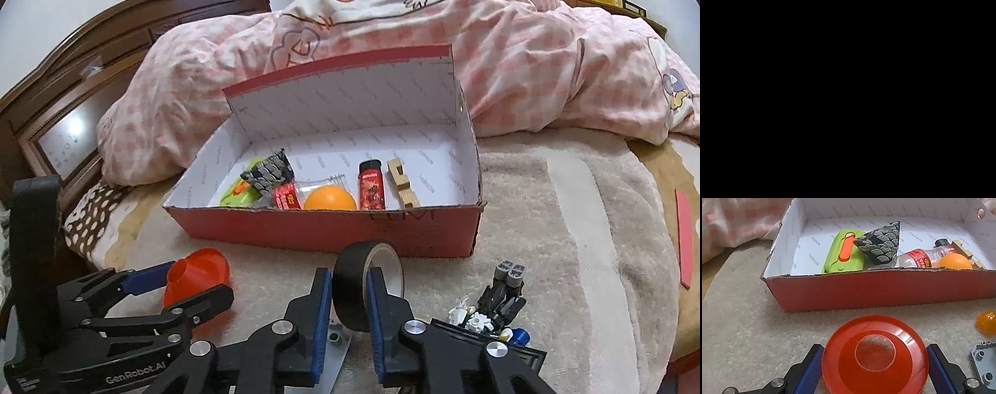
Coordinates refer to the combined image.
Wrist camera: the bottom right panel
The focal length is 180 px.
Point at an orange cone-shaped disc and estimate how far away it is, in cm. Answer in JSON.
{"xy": [875, 368], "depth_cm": 9.4}
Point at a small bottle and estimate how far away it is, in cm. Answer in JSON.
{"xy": [917, 257], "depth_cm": 16.3}
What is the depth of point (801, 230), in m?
0.23
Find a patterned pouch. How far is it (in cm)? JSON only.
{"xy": [882, 245], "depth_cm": 17.1}
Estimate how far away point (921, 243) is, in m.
0.23
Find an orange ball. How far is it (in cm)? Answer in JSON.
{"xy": [954, 262], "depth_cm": 16.1}
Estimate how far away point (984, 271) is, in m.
0.14
